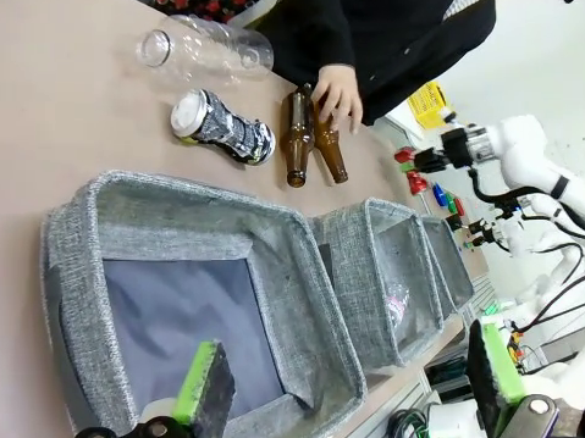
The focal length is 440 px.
Is the Bottle basket at <84, 231> or the spot at <439, 244> the nearer one? Format: JSON
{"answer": "Bottle basket at <84, 231>"}
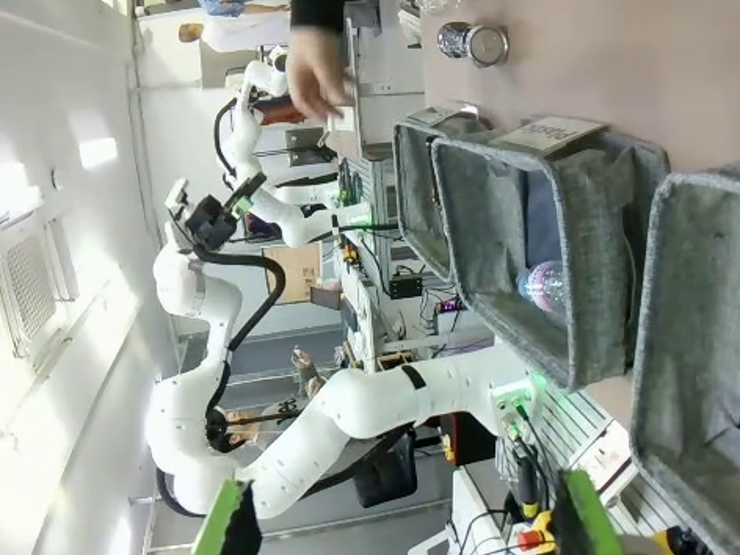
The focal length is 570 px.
Is the spot at <416, 508> or the spot at <662, 85> the nearer one? Format: JSON
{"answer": "spot at <662, 85>"}
